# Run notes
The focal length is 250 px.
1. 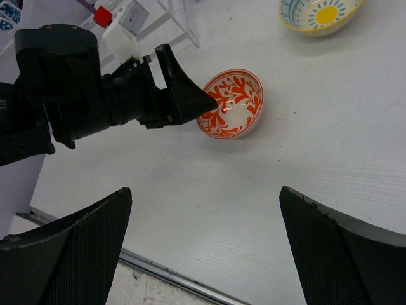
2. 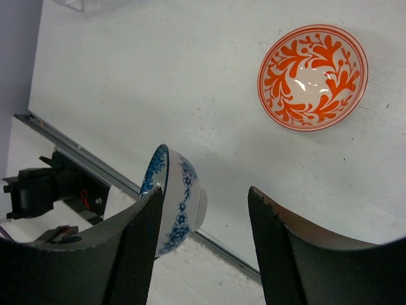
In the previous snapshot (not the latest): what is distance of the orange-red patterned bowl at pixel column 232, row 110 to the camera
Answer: It's roughly 16.5in from the lens.
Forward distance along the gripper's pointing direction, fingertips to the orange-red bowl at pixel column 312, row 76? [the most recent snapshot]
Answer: The orange-red bowl at pixel column 312, row 76 is 7.5in ahead.
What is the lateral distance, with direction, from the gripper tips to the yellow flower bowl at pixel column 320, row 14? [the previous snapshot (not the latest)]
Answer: For the yellow flower bowl at pixel column 320, row 14: 7.0in right.
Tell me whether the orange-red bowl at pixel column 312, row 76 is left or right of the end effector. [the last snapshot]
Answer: right
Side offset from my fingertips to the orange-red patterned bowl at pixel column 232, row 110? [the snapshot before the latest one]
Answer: Roughly 1.7in right for the orange-red patterned bowl at pixel column 232, row 110.
